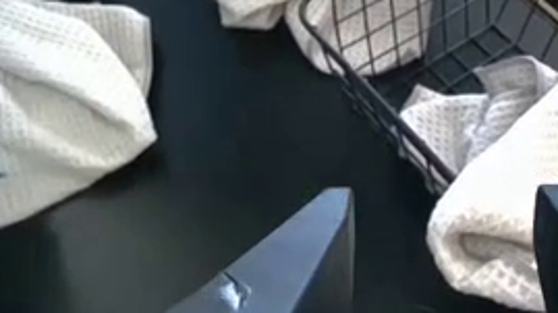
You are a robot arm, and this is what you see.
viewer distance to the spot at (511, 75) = 0.474 m
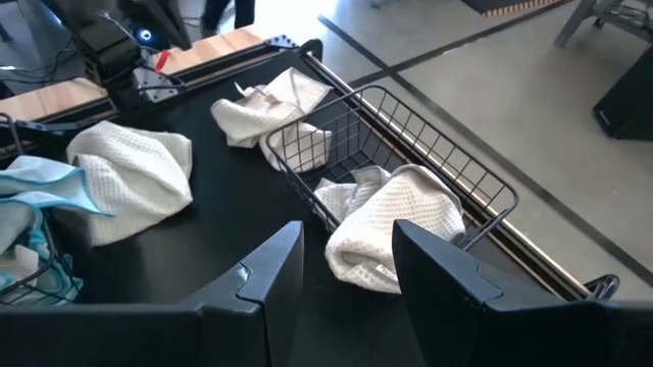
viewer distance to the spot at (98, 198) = 0.469 m
